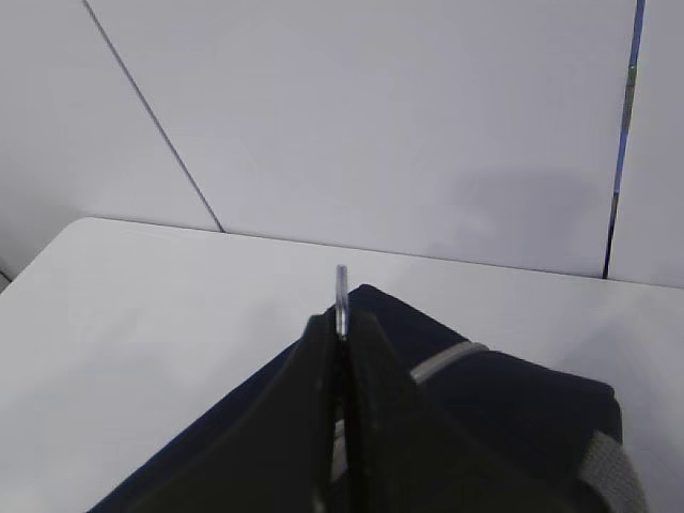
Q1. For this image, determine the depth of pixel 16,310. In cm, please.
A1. 61cm

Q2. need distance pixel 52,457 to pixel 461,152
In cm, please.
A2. 43cm

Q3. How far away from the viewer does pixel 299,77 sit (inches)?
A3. 16in

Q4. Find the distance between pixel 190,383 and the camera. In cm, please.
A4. 47cm

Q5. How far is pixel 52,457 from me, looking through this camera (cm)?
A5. 45cm

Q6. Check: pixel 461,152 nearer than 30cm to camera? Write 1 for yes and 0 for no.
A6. 0

